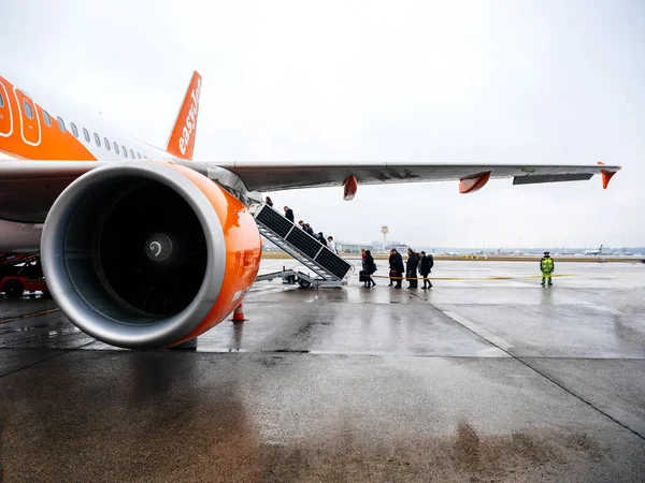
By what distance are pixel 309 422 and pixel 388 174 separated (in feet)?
14.8

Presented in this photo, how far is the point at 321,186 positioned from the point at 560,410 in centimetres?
505

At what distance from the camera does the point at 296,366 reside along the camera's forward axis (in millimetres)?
4105

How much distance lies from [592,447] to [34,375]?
4.92 meters

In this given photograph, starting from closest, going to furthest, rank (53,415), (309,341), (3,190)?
(53,415)
(3,190)
(309,341)

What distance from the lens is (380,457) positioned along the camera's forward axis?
2.30 m

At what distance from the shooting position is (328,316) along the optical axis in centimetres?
739

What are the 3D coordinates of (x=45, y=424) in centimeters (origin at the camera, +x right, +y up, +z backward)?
(-203, -134, -270)

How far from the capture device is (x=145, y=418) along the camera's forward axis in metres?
2.85

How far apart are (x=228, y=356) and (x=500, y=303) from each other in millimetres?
7340

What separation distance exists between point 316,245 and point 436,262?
3346 centimetres

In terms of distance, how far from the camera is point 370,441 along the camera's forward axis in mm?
2492

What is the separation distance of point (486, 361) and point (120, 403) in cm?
384

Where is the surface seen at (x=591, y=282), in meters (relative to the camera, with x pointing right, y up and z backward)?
(11.21, -1.72, -15.36)

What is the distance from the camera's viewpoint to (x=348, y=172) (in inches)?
233

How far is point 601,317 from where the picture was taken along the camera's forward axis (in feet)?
24.1

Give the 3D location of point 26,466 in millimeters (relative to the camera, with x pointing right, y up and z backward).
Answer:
(-1739, -1323, -2166)

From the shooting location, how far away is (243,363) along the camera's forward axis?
4.25 m

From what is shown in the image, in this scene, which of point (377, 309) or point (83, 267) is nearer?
point (83, 267)

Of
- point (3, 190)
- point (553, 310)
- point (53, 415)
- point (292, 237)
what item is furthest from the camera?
point (292, 237)

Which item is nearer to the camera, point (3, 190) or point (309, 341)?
point (3, 190)

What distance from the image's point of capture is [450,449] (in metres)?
2.39
